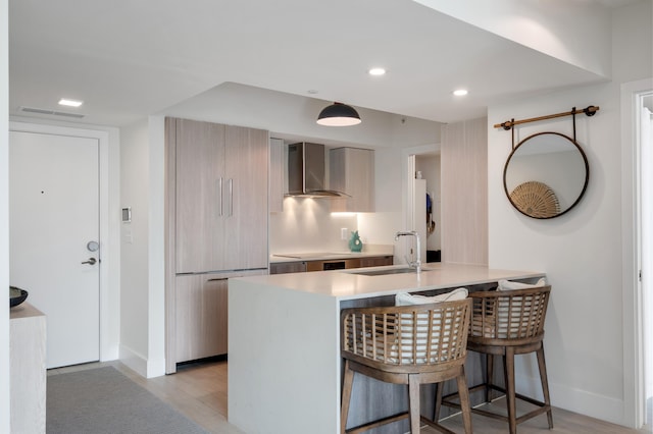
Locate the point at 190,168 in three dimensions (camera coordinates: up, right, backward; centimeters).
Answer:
(41, -115, -431)

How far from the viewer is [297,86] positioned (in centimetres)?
326

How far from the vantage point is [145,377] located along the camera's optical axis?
4.07 meters

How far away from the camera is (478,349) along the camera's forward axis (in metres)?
2.93

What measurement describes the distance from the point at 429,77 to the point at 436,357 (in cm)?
169

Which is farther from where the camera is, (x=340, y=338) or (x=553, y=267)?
(x=553, y=267)

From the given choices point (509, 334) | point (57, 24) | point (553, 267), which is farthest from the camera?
point (553, 267)

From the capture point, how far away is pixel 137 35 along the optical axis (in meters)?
2.38

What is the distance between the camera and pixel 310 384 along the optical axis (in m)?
2.54

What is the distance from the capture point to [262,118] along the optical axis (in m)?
4.80

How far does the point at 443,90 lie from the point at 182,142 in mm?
2176

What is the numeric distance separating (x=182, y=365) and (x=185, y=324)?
402 millimetres

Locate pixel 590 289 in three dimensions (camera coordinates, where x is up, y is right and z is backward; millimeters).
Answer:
(-469, 1697, -3279)

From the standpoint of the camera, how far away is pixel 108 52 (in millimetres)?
2623

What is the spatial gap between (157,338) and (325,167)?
8.90 feet

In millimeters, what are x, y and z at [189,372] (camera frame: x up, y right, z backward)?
(-1282, -1131, -4199)

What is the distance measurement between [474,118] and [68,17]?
3.24 meters

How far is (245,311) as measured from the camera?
117 inches

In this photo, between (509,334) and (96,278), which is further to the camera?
(96,278)

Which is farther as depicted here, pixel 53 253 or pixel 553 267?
pixel 53 253

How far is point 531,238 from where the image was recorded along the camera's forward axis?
3.60 m

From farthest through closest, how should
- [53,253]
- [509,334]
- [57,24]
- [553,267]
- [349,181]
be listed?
[349,181], [53,253], [553,267], [509,334], [57,24]

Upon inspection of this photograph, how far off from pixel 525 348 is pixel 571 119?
1.55m
